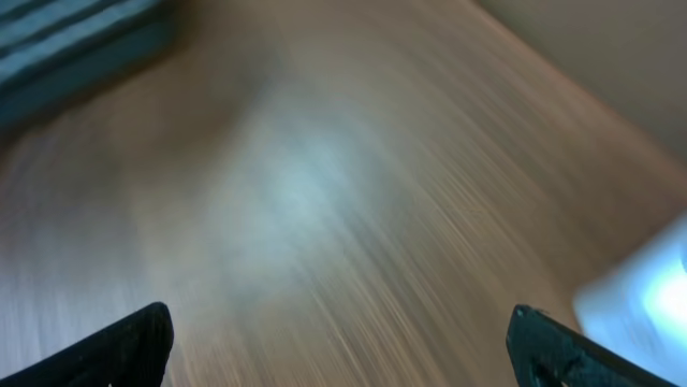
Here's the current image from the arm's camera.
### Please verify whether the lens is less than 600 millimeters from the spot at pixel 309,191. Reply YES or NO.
YES

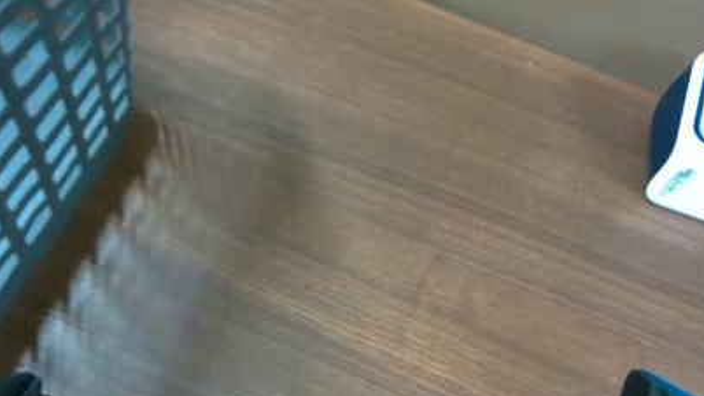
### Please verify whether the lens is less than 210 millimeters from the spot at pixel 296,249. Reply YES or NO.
NO

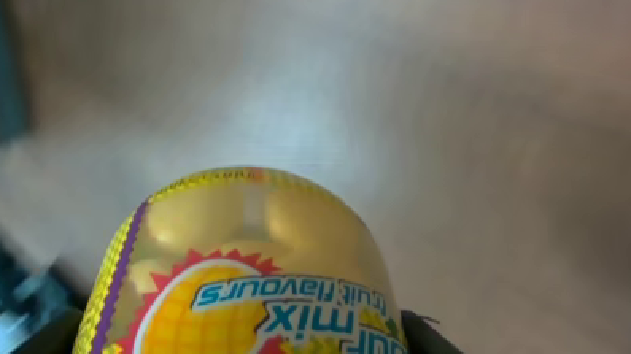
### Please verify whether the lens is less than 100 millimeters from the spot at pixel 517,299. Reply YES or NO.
NO

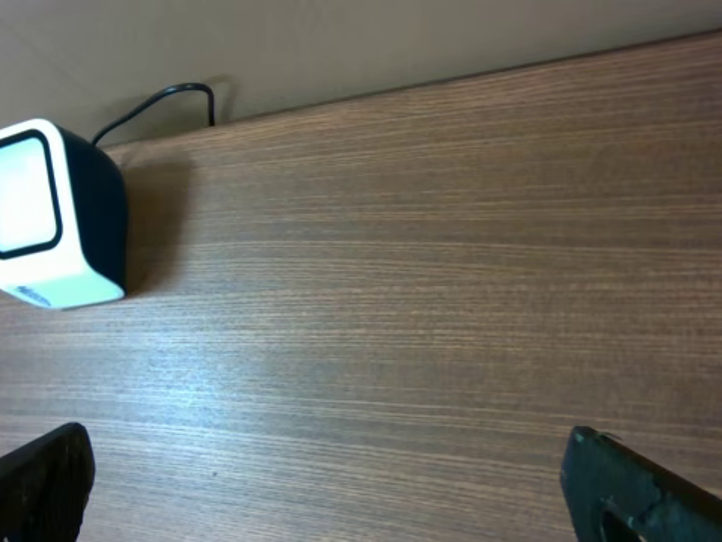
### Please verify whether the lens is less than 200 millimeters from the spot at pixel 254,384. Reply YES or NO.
NO

